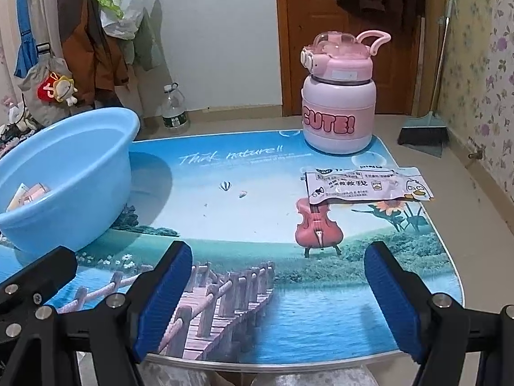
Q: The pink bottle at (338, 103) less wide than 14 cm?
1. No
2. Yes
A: 2
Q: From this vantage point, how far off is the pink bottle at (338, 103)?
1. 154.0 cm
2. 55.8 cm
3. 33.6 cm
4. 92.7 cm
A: 3
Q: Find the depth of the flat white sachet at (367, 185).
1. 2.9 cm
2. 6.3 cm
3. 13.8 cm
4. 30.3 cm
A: 4
